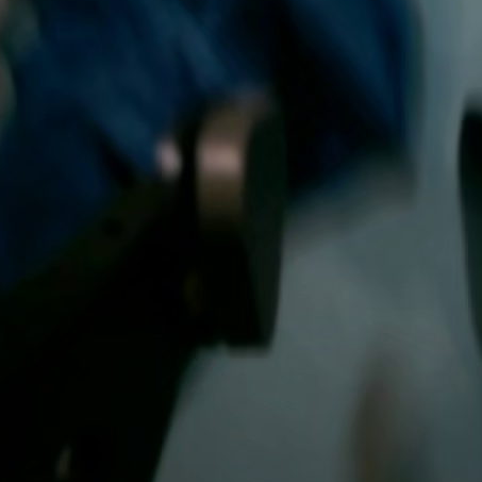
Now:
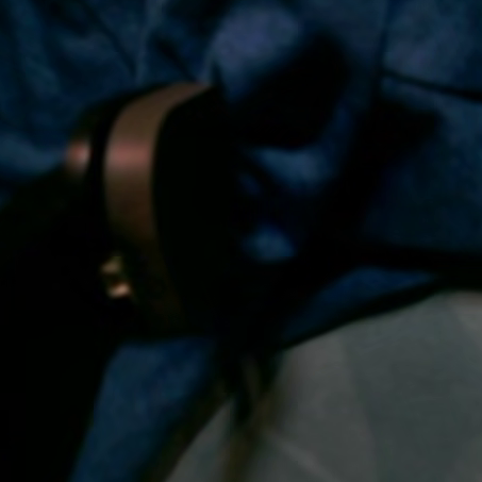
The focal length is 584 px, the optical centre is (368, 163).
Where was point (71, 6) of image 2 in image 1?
out of view
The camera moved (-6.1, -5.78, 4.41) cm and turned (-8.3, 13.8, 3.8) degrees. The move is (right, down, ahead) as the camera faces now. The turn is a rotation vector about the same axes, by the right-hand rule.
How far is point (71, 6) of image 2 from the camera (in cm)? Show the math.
Match in image 1: out of view, so can't triangulate
Estimated depth ~ 19.5 cm
